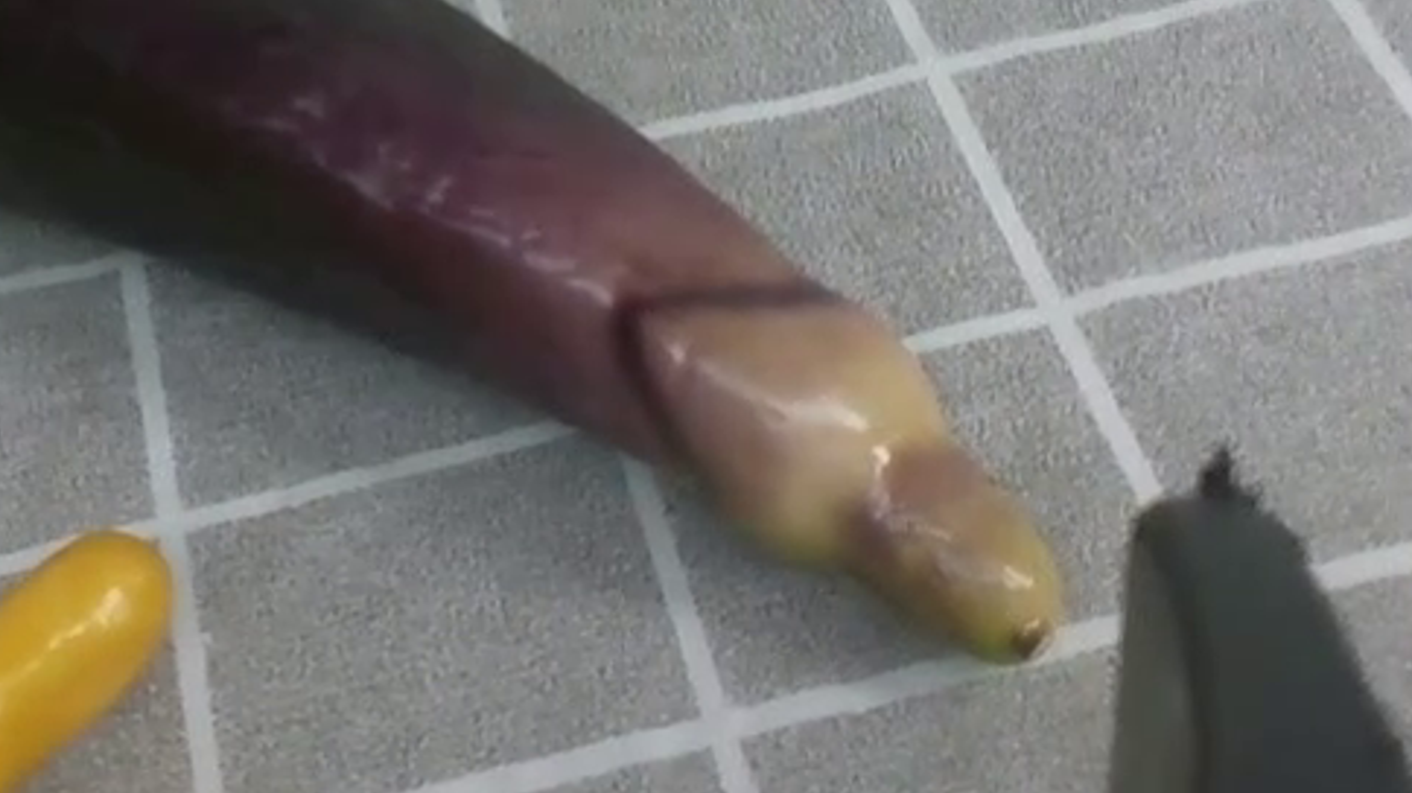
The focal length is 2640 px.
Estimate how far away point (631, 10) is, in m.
0.32
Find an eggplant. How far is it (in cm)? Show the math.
Pixel: (39, 10)
Edge pixels: (373, 341), (510, 41)
Size in the image = √((510 − 373)² + (341 − 41)²) = 330 px
Actual size ≈ 3.4 cm
Distance from the camera = focal length × actual size ÷ size in the image = 2640 × 3.4 ÷ 330 = 27.2 cm
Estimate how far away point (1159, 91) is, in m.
0.30
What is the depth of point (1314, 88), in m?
0.30
